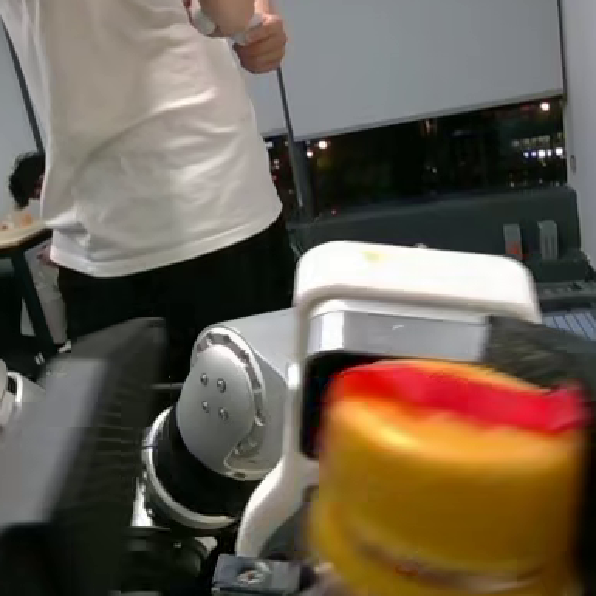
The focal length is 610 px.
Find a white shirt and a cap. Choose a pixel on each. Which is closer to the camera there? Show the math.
White shirt: pixel (144, 109), depth: about 85.6 cm
Cap: pixel (446, 496), depth: about 6.7 cm
Depths: 6.7 < 85.6
Answer: cap
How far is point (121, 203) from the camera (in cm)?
87.6
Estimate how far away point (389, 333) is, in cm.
10.8
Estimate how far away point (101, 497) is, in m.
0.075
